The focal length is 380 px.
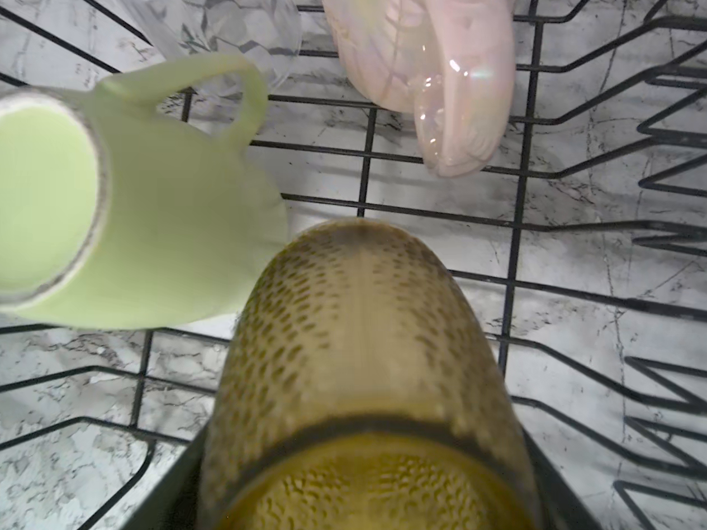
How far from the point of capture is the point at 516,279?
20.5 centimetres

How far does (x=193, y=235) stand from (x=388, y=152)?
0.425 feet

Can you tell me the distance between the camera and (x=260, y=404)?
2.55 inches

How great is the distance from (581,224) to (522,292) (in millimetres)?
47

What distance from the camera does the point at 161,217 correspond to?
10.9 centimetres

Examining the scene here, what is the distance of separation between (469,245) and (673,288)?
0.104 meters

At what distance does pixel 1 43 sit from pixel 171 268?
0.275 m

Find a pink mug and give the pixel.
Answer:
(416, 18)

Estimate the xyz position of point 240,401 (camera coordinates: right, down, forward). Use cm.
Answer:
(-2.0, 2.2, 6.8)

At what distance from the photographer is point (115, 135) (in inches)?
3.95

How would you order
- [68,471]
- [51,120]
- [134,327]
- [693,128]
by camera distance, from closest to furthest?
[51,120] < [134,327] < [693,128] < [68,471]

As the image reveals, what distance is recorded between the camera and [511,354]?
0.206 meters

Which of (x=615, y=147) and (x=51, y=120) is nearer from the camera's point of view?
(x=51, y=120)

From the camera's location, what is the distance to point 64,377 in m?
0.243

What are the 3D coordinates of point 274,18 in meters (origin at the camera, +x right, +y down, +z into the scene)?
(-0.039, -0.112, 0.171)

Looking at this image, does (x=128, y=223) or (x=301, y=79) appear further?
(x=301, y=79)

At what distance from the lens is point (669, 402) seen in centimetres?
19.5

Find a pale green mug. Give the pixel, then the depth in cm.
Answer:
(114, 215), 9.8 cm

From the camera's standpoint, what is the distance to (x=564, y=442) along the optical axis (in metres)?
0.202

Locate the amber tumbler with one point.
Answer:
(359,337)
